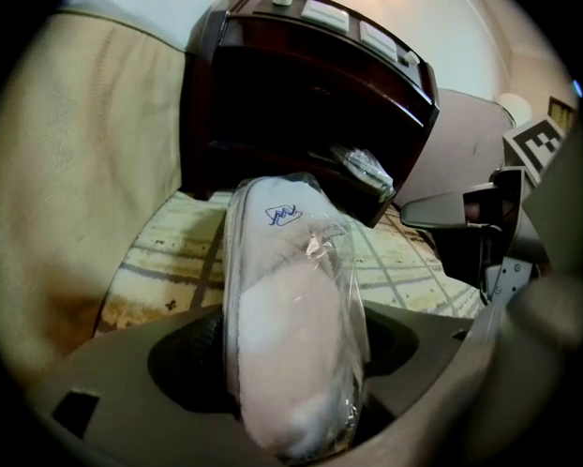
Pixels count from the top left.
1. Less than 73 cm from the camera: is that where the surface at [411, 254] is? Yes or no?
Yes
2. Report the point-to-point distance between the surface at [206, 256] and the surface at [390, 192].
About 36.6 cm
3. farther from camera: the surface at [335, 163] or the surface at [363, 156]?
The surface at [335, 163]
4. Which of these is closer to the viewer: the surface at [390, 192] or the surface at [215, 253]?
The surface at [215, 253]
5. the depth at the surface at [209, 264]?
About 18.4 cm
